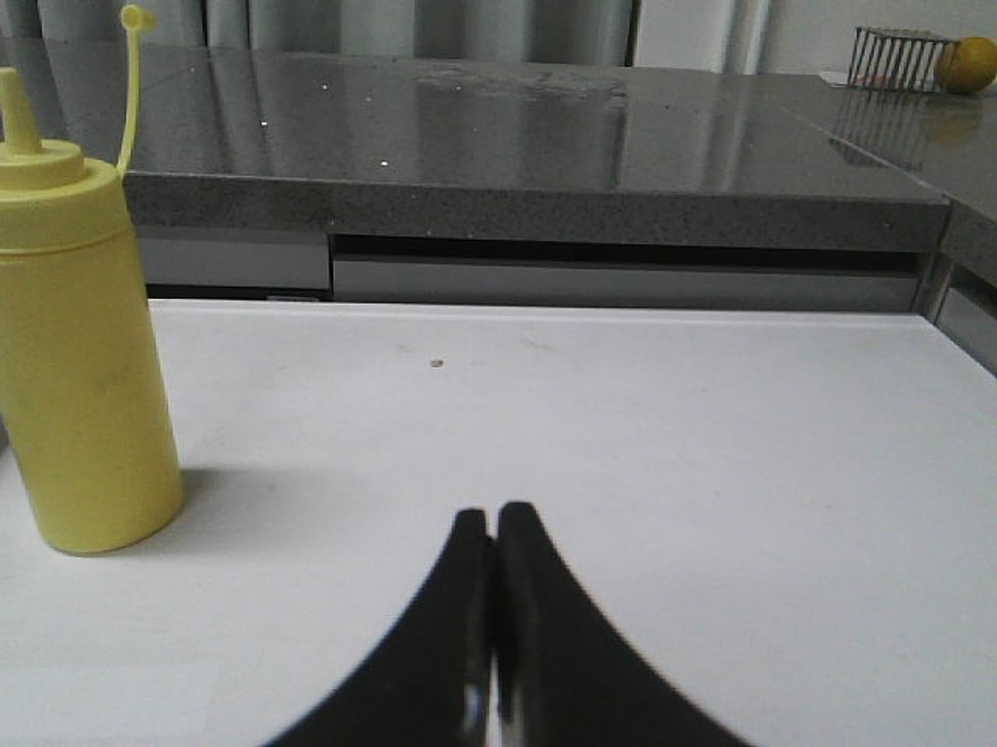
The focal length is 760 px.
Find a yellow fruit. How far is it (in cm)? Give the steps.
Location: (968, 66)
Endpoints: (965, 38), (965, 92)
Size in pixels = 92 - 38 = 54 px
Real size ≈ 6.6 cm
Distance from the camera = focal length · real size / size in pixels = 760 · 6.6 / 54 = 92.9 cm
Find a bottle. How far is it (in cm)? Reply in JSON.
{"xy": [84, 413], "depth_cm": 31.1}
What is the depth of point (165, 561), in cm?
34.2
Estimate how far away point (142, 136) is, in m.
0.62
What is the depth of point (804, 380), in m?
0.51
